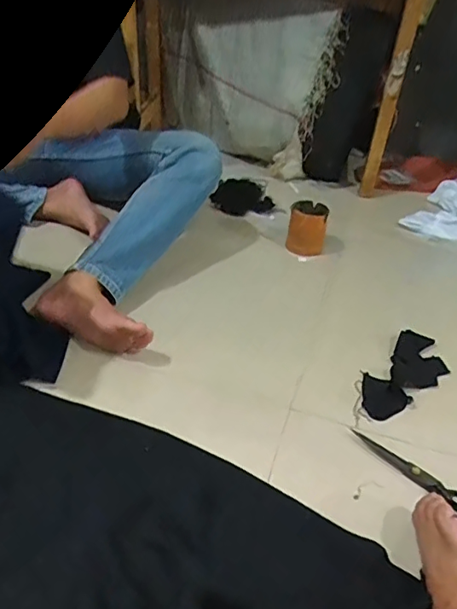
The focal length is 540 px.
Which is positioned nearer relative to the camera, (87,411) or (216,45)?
(87,411)

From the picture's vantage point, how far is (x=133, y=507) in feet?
2.132

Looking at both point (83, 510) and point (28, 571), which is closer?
point (28, 571)

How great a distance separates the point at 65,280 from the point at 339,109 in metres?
0.942

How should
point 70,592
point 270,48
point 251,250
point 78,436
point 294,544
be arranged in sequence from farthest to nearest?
point 270,48 > point 251,250 > point 78,436 > point 294,544 > point 70,592

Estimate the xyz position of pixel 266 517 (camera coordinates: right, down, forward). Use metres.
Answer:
(0.046, 0.259, 0.647)

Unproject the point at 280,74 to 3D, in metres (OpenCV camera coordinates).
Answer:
(0.123, -0.549, 1.332)

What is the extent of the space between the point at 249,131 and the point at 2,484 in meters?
1.060

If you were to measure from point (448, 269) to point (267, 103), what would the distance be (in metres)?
0.585

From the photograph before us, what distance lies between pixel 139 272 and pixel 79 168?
0.369 metres

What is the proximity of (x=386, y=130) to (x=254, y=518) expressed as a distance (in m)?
0.995

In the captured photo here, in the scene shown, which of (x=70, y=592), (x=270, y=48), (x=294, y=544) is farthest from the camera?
(x=270, y=48)

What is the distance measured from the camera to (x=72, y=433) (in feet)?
2.390

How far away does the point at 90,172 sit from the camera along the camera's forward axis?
1.177m

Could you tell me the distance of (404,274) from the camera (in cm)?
129.2

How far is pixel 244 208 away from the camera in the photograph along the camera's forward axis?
4.162ft

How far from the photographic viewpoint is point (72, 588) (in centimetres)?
56.1

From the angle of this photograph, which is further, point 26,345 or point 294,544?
point 26,345

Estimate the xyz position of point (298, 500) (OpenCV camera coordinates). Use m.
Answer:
(0.090, 0.251, 0.684)

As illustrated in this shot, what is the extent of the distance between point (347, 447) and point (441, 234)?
681 millimetres

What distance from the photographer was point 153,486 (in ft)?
2.210

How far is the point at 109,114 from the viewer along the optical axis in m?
1.073

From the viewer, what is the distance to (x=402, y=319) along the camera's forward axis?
4.450 feet
